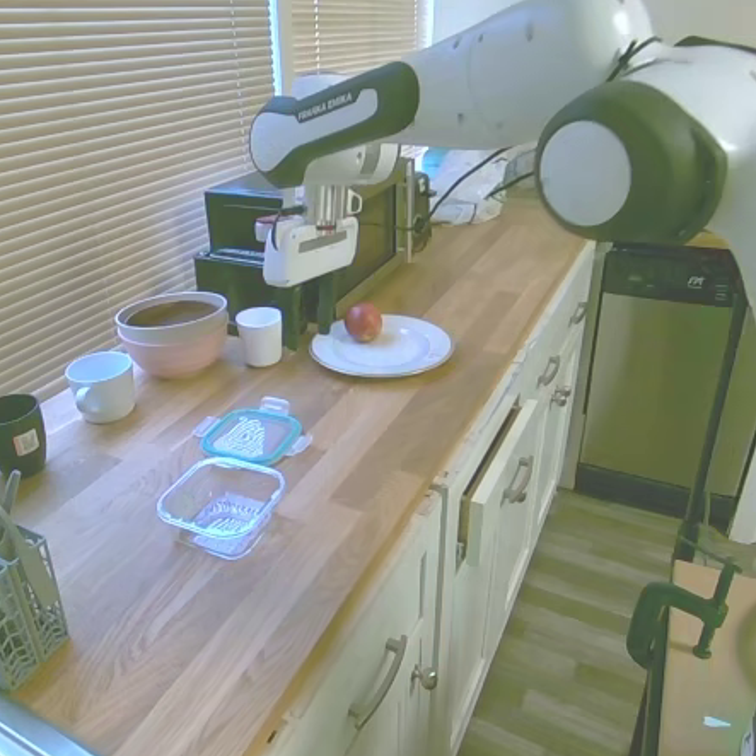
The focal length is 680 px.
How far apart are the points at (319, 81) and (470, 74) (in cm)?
30.1
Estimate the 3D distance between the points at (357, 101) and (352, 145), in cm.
4.3
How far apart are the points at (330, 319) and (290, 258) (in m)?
0.169
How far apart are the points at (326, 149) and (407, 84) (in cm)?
11.3
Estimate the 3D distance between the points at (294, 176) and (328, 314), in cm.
29.1
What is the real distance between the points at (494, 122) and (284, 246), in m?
0.329
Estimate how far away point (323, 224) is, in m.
0.885
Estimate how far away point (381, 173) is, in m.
0.790
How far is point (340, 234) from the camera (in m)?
0.950
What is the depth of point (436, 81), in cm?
57.7
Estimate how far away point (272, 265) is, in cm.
84.8
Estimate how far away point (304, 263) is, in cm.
87.8
